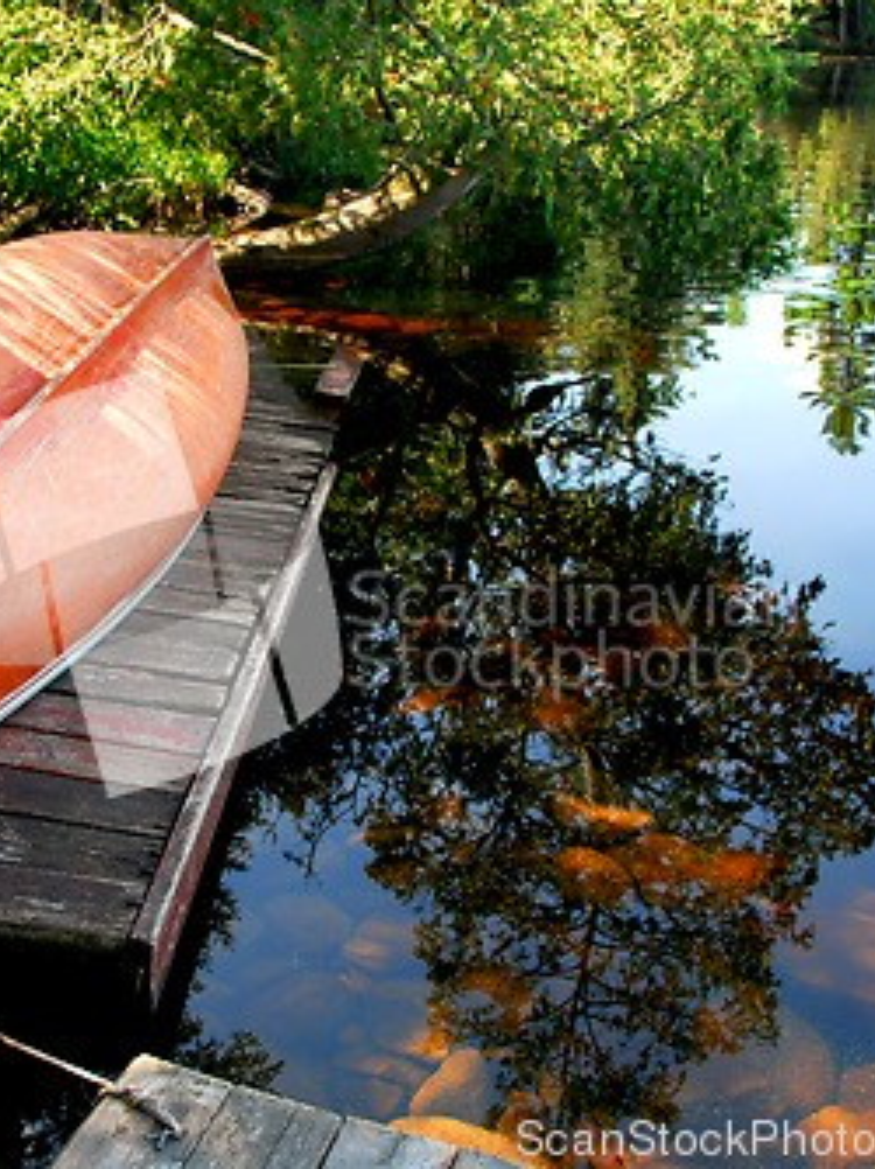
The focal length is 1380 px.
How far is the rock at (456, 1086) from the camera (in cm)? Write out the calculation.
Edges: (411, 1097), (495, 1097)
True span ≈ 22.3 cm
Apparent span = 495 − 411 = 84 px
Depth = focal length × true span ÷ apparent span = 1380 × 22.3 ÷ 84 = 366.4 cm
